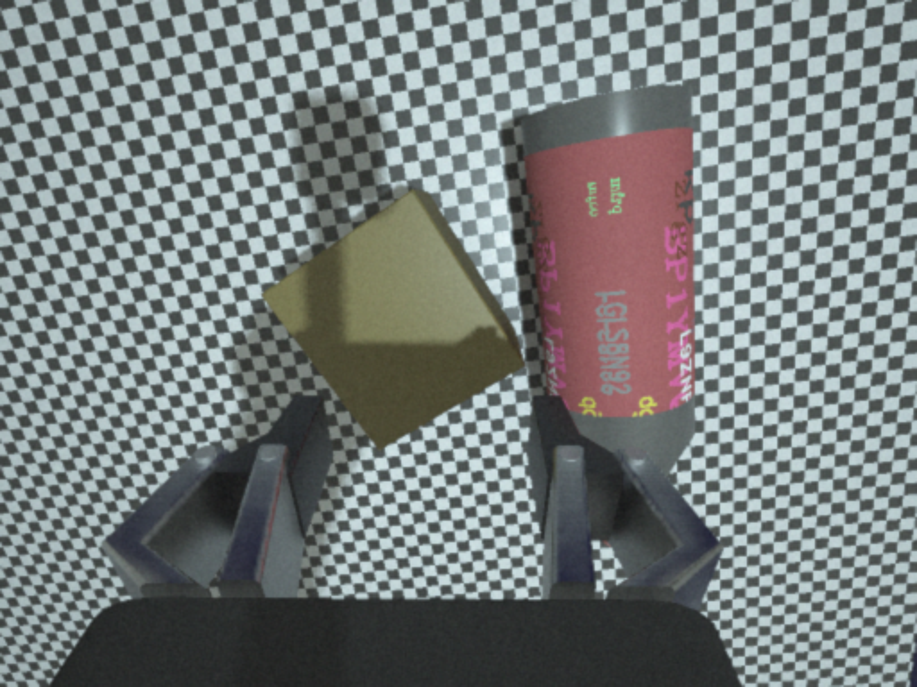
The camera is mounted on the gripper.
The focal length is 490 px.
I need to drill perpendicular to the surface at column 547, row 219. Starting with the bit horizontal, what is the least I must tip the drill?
30°.
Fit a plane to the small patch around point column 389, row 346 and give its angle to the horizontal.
0°.
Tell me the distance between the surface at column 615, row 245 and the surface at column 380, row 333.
10.2 cm.
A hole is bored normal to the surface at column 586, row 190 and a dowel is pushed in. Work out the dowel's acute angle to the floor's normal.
27°.
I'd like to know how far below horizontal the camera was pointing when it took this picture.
73°.
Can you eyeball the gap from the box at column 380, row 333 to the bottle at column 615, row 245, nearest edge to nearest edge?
1.1 cm.
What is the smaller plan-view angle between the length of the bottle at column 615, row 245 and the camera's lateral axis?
82°.
